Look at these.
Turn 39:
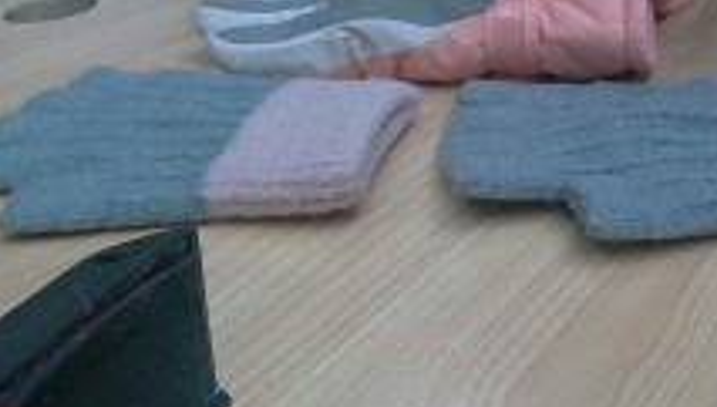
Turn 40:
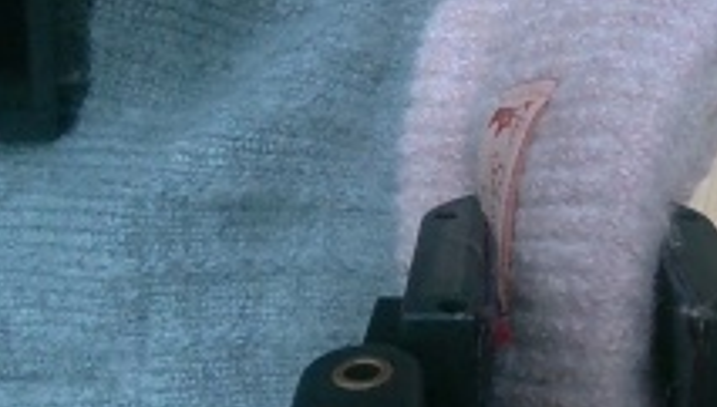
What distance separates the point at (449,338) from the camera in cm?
7.4 centimeters
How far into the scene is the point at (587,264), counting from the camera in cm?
8.7 centimeters
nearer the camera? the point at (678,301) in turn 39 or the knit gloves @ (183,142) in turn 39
The point at (678,301) in turn 39
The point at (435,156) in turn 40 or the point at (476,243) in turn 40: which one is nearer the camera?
The point at (476,243) in turn 40
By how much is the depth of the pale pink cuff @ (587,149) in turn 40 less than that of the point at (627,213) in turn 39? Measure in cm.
10.7 centimeters
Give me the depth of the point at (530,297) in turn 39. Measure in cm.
19.4 centimeters
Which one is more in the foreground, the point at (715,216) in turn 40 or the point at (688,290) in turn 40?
The point at (688,290) in turn 40
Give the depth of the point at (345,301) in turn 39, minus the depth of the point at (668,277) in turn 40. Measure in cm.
12.4 centimeters
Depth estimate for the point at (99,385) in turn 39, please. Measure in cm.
7.4 centimeters
